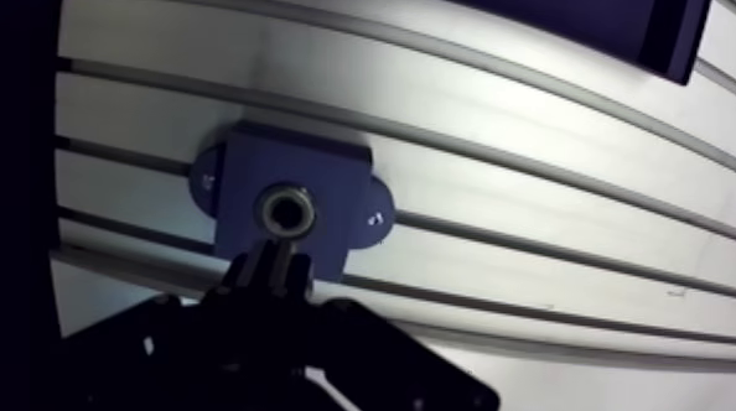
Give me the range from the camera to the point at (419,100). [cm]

around 24.9 centimeters

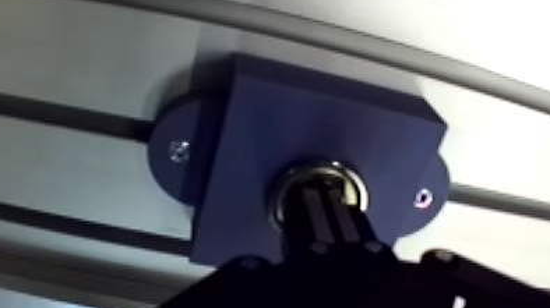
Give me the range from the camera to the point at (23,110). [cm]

around 18.9 centimeters

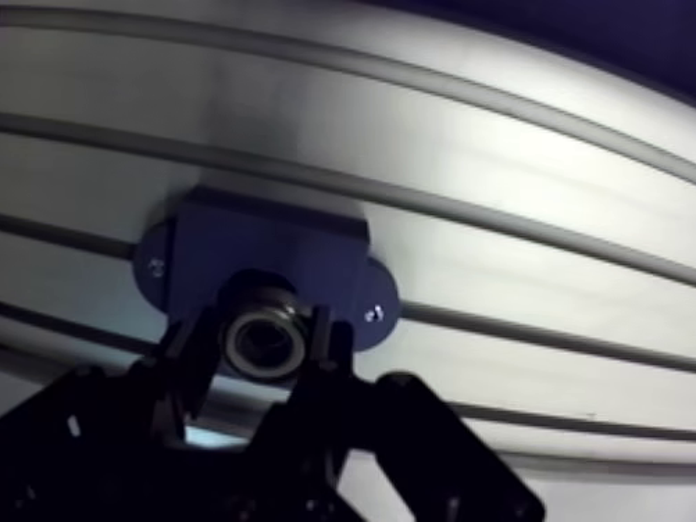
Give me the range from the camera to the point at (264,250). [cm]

around 20.2 centimeters

